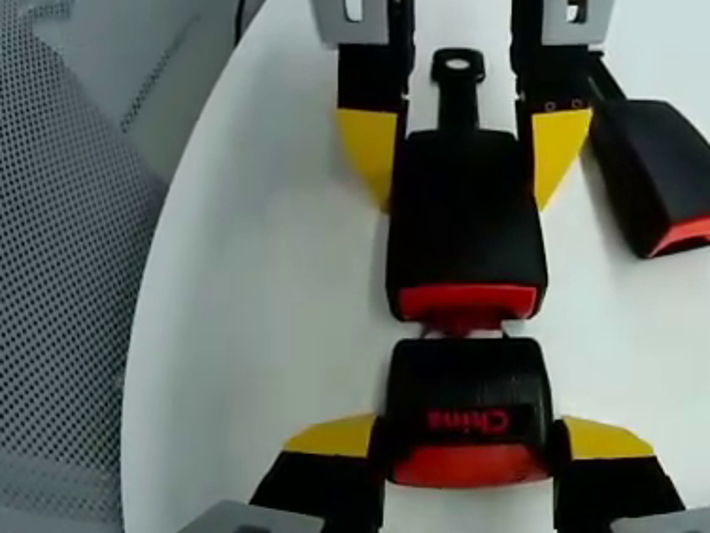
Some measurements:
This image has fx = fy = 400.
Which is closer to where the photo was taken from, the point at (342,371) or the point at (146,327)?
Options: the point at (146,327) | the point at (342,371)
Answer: the point at (342,371)
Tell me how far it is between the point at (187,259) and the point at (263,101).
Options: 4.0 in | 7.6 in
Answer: 4.0 in
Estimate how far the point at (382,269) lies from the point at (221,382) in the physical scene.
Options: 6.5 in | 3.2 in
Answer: 3.2 in
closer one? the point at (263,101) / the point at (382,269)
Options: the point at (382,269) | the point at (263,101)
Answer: the point at (382,269)
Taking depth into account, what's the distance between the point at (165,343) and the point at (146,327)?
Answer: 0.6 in
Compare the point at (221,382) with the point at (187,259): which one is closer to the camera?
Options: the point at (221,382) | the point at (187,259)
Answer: the point at (221,382)
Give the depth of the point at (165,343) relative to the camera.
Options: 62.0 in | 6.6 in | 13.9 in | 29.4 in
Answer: 6.6 in
